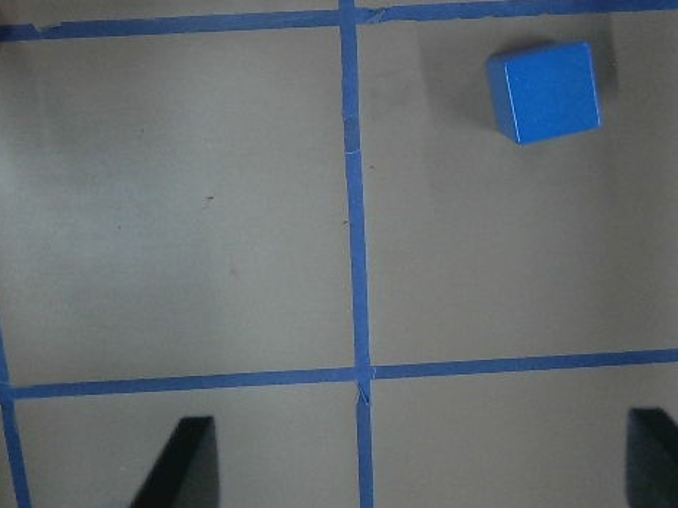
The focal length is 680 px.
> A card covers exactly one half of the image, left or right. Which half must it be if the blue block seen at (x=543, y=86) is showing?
left
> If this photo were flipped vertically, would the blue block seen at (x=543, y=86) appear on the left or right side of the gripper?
right
